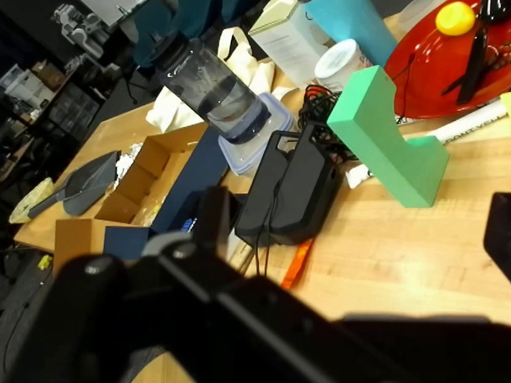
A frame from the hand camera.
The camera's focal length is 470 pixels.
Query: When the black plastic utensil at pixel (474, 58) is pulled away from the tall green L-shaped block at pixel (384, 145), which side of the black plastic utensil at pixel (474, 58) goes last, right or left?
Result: left
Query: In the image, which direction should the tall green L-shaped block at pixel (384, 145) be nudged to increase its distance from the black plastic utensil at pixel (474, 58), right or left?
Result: left
